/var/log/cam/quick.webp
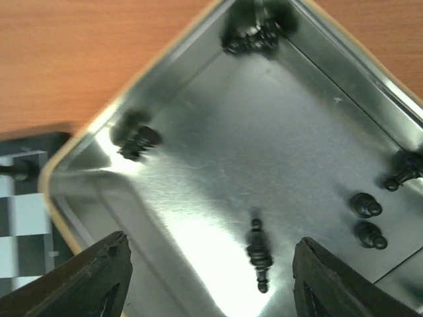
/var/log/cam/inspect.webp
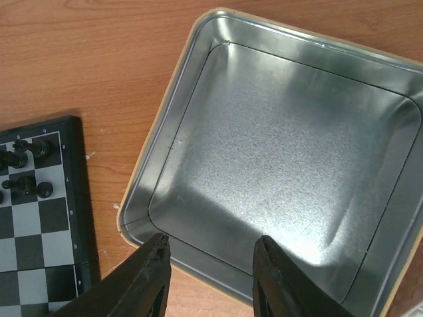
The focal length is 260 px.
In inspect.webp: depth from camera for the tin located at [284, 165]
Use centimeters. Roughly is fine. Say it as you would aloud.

Twenty-two centimetres

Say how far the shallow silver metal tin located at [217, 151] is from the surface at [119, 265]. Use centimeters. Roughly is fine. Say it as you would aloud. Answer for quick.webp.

Twelve centimetres

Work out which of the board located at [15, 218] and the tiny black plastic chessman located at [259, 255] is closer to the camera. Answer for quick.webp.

The tiny black plastic chessman

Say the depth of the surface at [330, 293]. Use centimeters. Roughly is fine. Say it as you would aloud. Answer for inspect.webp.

Twenty-one centimetres

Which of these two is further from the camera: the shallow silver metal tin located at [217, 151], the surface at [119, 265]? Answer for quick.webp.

The shallow silver metal tin located at [217, 151]

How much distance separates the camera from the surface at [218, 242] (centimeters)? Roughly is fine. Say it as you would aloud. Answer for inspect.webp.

Twenty-three centimetres

